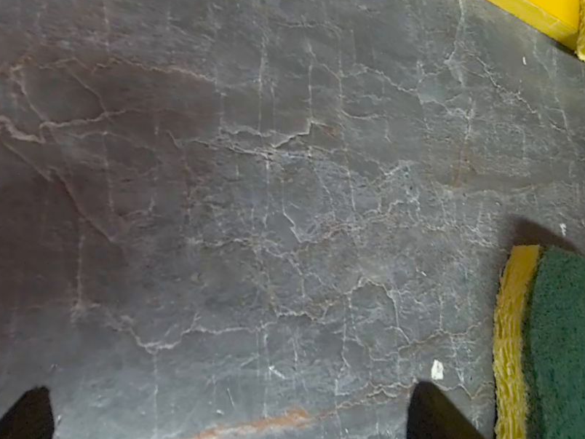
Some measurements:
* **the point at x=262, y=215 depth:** 175 mm
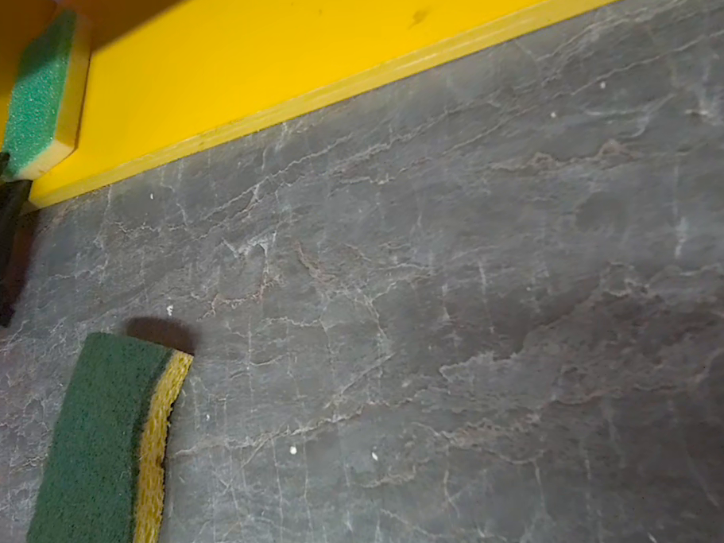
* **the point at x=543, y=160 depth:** 202 mm
